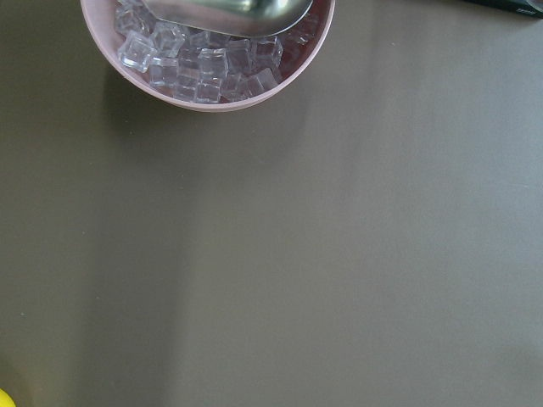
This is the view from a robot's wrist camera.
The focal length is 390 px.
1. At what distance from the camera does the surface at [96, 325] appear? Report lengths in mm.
381 mm.
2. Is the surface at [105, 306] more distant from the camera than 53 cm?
No.
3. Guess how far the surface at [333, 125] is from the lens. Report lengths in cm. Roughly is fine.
41 cm.
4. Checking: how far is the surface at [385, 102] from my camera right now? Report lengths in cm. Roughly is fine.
41 cm.
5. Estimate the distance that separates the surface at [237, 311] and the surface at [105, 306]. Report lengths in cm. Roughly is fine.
13 cm.
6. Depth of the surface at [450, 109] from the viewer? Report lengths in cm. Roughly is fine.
42 cm.
